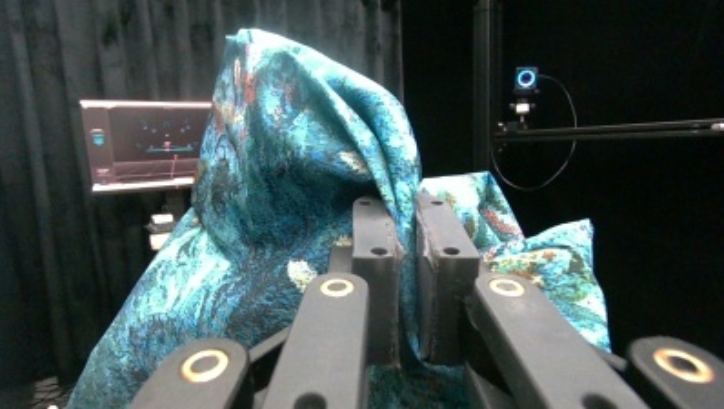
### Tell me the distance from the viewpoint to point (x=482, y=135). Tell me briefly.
Close to 1.46 m.

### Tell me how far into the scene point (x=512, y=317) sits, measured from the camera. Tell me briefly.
Its depth is about 0.07 m.

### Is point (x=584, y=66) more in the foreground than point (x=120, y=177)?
Yes

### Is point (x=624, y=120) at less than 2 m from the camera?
Yes

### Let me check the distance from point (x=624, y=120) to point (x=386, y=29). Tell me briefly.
Roughly 1.47 m in a straight line.

